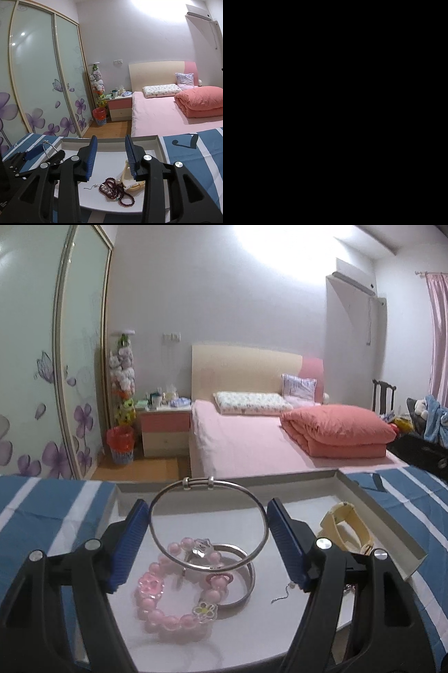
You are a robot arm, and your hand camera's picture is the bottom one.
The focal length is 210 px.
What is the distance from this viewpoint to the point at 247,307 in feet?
5.901

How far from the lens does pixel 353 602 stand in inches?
5.09

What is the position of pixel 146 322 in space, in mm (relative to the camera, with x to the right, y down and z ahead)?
(-727, -1224, 1679)

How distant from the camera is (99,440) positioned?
68.31 inches

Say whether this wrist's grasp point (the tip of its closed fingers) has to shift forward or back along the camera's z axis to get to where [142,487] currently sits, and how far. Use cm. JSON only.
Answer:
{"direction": "forward", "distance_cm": 10.8}

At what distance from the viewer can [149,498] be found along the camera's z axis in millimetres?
234

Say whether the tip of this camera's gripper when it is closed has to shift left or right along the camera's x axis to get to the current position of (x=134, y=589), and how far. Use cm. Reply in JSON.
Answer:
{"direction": "left", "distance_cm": 6.6}

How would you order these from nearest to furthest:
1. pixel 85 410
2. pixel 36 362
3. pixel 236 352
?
pixel 36 362 → pixel 85 410 → pixel 236 352

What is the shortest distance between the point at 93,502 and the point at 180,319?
2014 mm

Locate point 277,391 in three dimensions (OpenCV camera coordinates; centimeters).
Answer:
(55.9, -59.8, 210.5)

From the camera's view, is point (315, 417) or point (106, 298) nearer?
point (315, 417)

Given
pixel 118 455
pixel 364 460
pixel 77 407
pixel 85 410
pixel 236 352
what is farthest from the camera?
pixel 236 352

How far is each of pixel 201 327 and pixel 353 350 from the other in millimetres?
1962

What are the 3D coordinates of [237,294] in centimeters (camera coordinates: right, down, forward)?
(16.7, -156.1, 172.2)

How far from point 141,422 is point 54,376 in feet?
2.896

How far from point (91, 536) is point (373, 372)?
3.377 metres

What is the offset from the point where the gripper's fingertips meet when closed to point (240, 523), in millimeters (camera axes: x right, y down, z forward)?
(30, 51, 107)

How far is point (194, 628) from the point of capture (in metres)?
0.117

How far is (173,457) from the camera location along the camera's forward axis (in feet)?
6.270

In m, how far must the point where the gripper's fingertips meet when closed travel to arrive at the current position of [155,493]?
0.135

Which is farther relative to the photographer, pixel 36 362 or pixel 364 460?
pixel 364 460

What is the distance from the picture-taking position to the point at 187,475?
1.664 metres

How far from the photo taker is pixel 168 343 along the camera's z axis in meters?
1.813

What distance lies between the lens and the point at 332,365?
7.199 feet

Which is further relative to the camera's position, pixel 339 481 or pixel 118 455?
pixel 118 455

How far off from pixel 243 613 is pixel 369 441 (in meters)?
1.299

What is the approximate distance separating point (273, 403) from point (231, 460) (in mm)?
937
